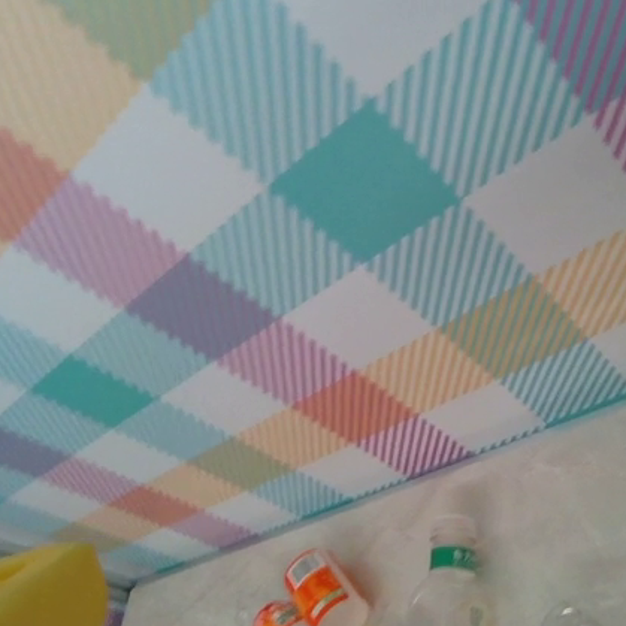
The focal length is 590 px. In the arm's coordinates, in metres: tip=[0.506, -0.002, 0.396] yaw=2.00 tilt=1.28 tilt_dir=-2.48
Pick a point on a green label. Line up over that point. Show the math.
Green label: at (445, 556)
Where the gripper would land: right of the picture
Error right in the picture ≈ -0.213 m
Error up in the picture ≈ 0.170 m
Picture right, in the arm's axes = (cos(yaw), sin(yaw)) = (cos(2.00), sin(2.00)) = (-0.416, 0.909)
Picture up, in the arm's axes = (-sin(yaw), cos(yaw)) = (-0.909, -0.416)
Move = error right × picture right + error up × picture up = -0.213 × (-0.416, 0.909) + 0.170 × (-0.909, -0.416) = (-0.066, -0.264) m
New position = tip + move = (0.506, -0.002) + (-0.066, -0.264) = (0.440, -0.266) m
Length of the move = √((-0.066)² + (-0.264)²) = 0.272 m
Already lined up (within 0.02 m)? 0.272 ≥ 0.02, so no
